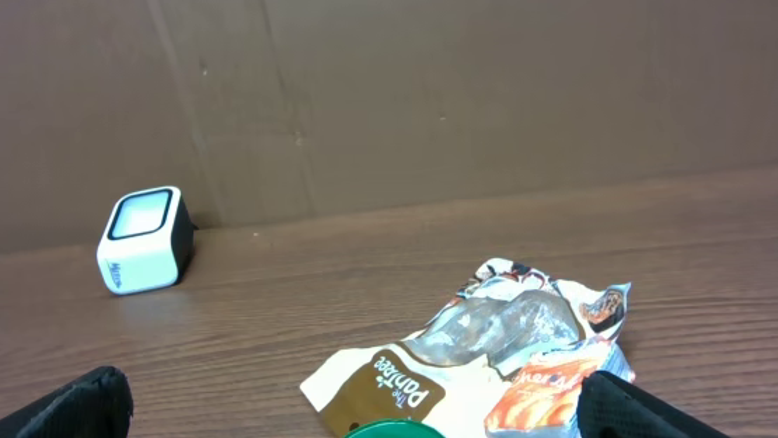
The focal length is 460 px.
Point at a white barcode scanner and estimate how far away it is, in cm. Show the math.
Position in the image: (145, 250)
Edges: (97, 250), (193, 230)
Size in the image = √((193 - 97)² + (250 - 230)²) = 98 px
Real size ≈ 11.5 cm
Distance = focal length × real size / size in the image = 460 × 11.5 / 98 = 54.0 cm
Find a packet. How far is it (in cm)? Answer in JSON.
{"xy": [431, 379], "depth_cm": 29.2}
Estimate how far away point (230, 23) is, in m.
0.56
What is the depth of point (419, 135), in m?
0.59
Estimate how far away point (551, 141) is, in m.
0.57
